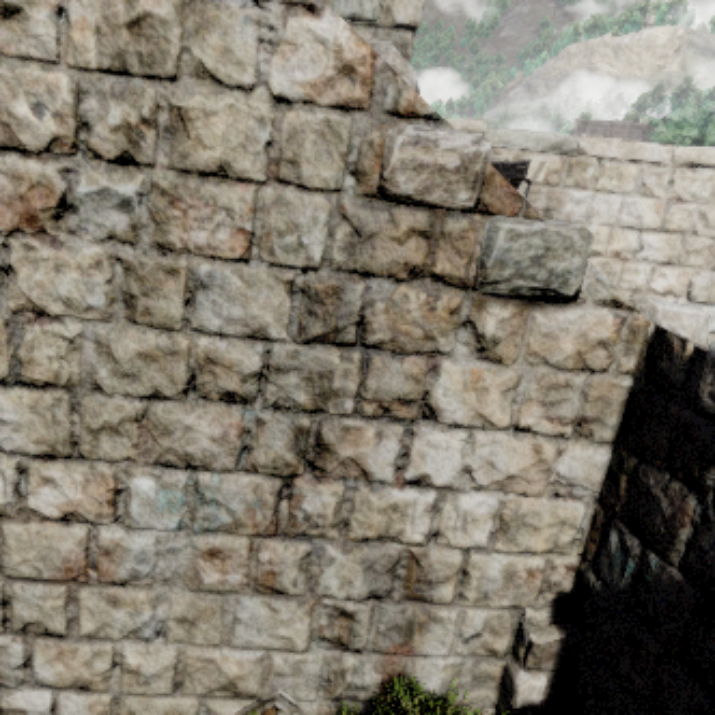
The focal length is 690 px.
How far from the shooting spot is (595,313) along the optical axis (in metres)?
4.98

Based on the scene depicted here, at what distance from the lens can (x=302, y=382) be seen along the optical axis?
464cm

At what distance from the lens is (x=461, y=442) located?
4.98 meters

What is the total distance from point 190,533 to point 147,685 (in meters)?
1.34

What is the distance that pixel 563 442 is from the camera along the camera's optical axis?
5158 millimetres

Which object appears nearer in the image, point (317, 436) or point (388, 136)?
point (388, 136)

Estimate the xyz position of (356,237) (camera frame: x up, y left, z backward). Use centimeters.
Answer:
(73, 3, -452)

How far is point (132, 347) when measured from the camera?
171 inches

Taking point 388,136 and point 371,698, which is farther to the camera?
point 371,698

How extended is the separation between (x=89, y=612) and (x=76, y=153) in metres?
3.12

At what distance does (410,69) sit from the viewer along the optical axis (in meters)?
4.54

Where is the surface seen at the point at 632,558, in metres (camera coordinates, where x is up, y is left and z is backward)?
(-1.39, -1.84, -4.83)

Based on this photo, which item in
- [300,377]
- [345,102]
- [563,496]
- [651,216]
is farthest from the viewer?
[651,216]

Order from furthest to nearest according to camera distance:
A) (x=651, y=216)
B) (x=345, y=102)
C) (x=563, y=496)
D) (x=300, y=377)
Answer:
(x=651, y=216), (x=563, y=496), (x=300, y=377), (x=345, y=102)

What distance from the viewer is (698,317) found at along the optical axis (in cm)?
532

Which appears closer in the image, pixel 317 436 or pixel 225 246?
pixel 225 246

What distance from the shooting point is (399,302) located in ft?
15.3

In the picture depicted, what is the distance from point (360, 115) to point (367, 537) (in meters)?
2.83

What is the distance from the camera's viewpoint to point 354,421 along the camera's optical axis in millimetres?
4776

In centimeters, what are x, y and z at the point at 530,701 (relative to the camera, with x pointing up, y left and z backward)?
(-269, -134, -531)

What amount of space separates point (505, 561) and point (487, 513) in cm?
44

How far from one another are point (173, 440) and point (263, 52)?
2.43 metres

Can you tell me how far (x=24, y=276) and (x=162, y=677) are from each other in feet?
10.2
